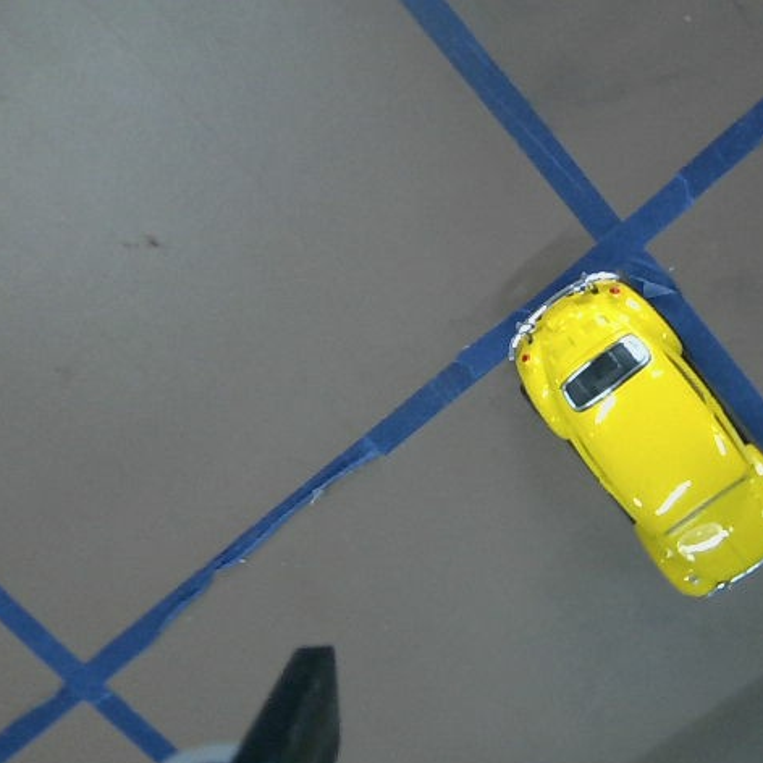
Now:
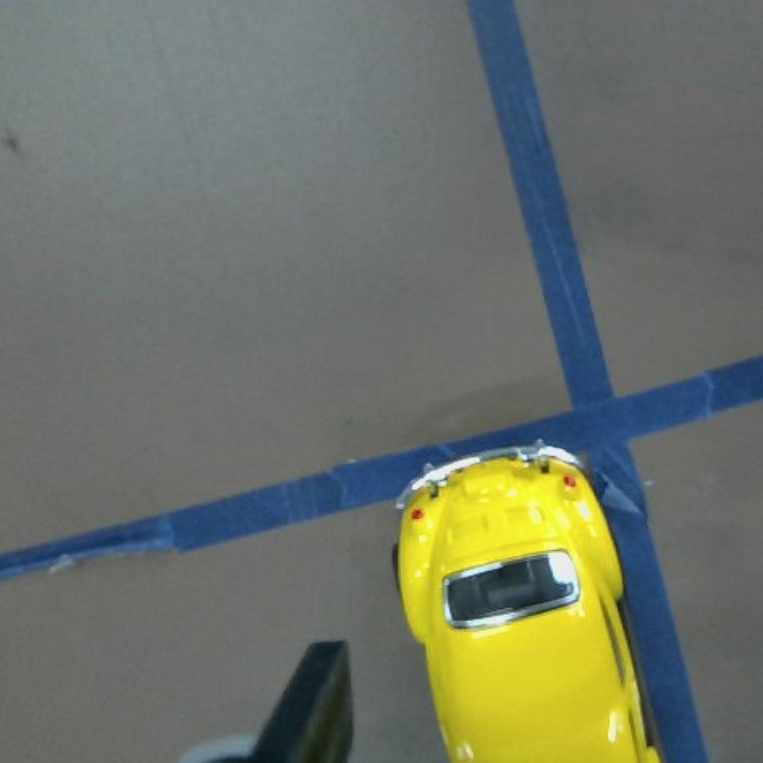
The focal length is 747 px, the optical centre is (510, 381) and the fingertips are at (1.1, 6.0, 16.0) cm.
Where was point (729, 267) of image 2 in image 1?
[661, 91]
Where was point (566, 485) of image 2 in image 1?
[614, 294]
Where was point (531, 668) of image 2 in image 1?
[640, 415]
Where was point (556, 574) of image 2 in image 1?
[631, 350]
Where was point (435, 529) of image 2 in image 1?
[541, 361]
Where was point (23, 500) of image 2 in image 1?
[272, 467]
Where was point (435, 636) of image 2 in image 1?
[571, 424]
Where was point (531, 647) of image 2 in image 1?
[633, 402]
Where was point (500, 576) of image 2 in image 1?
[594, 368]
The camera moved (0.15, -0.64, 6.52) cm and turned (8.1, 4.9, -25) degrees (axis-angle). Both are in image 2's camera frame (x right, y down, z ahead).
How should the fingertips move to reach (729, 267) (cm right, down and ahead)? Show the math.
Same point in image 1: (661, 91)
Lens distortion: small
Corrected for the turn = (661, 91) rotated by (-8.1, -4.9, 25) degrees = (673, 279)
Disparity in x = 673 − 729 = -56 px
Pixels from centre = 673 − 510 = 163 px
Depth = (focal length × move right − pixels from centre × move ahead) / disparity = (747 × 0.15 − 163 × 6.52) / (-56) = (112.05 − 1062.76) / (-56) = -950.71 / (-56) = 17.0 cm
Right of the camera = (x − centre x) × depth / focal length = (729 − 510) × 17.0 / 747 = 5.0 cm
Down from the camera = (y − centre y) × depth / focal length = (267 − 381) × 17.0 / 747 = -2.6 cm
From the fingertips = (right, down, depth) − fingertips = (5.0, -2.6, 17.0) − (1.1, 6.0, 16.0) = (3.9, -8.6, 1.0) cm
Between the fingers? no
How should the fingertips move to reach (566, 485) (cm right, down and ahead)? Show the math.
Same point in image 1: (614, 294)
Lens distortion: small
Corrected for the turn = (614, 294) rotated by (-8.1, -4.9, 25) degrees = (555, 435)
Disparity in y = 435 − 485 = -50 px
Pixels from centre = 435 − 381 = 54 px
Depth = (focal length × move down − pixels from centre × move ahead) / disparity = (747 × (-0.64) − 54 × 6.52) / (-50) = (-478.08 − 352.08) / (-50) = -830.16 / (-50) = 16.6 cm
Right of the camera = (x − centre x) × depth / focal length = (566 − 510) × 16.6 / 747 = 1.2 cm
Down from the camera = (y − centre y) × depth / focal length = (485 − 381) × 16.6 / 747 = 2.3 cm
From the fingertips = (right, down, depth) − fingertips = (1.2, 2.3, 16.6) − (1.1, 6.0, 16.0) = (0.1, -3.7, 0.6) cm
Between the fingers? no
